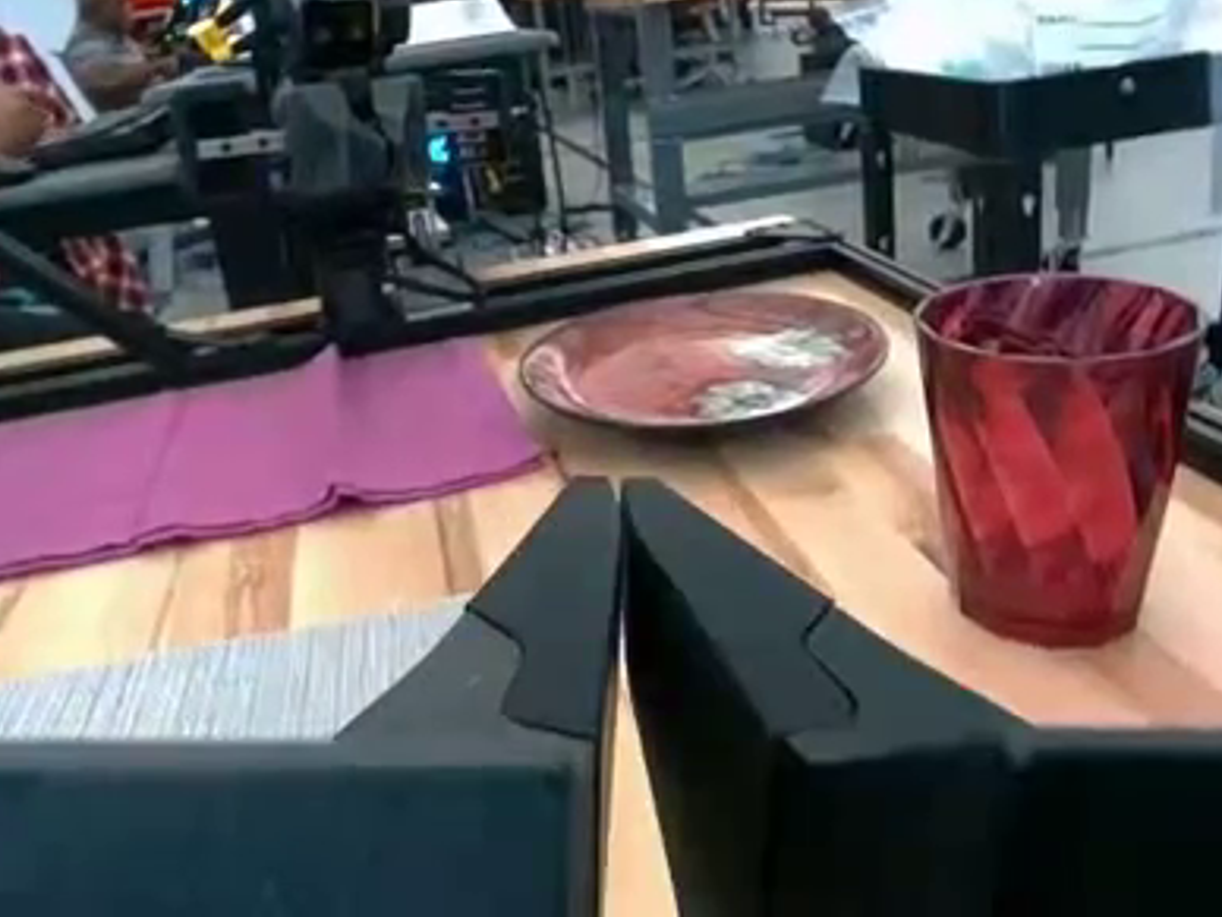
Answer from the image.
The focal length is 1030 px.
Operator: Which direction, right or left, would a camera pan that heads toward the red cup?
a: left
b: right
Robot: b
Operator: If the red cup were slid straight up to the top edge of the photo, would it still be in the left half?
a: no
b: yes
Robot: a
